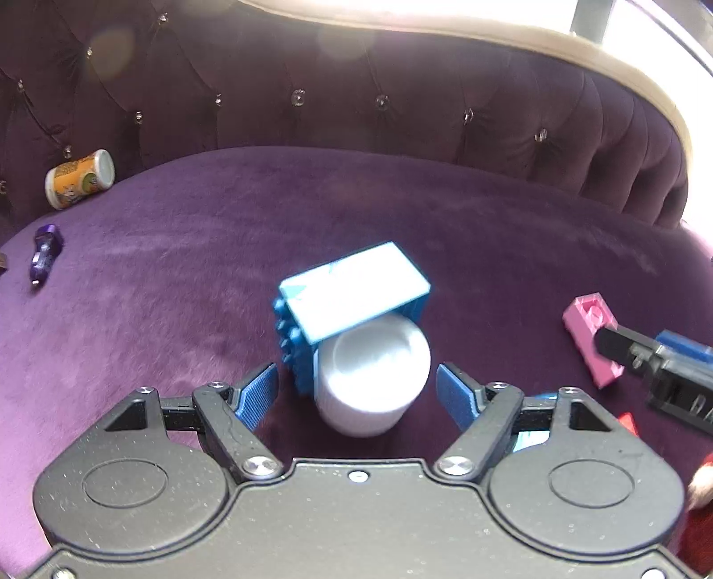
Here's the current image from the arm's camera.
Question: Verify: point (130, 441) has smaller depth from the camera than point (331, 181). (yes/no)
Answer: yes

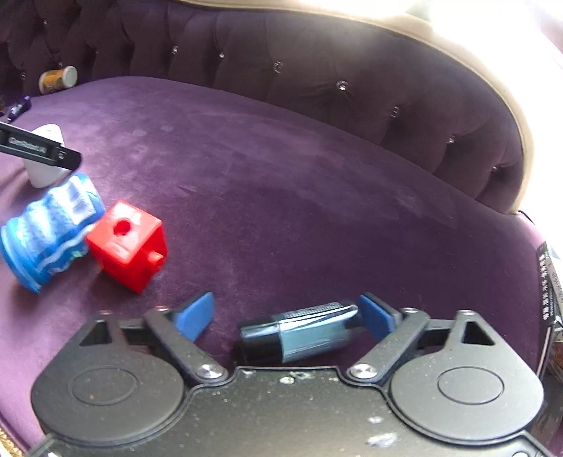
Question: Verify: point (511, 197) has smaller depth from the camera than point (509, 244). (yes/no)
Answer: no

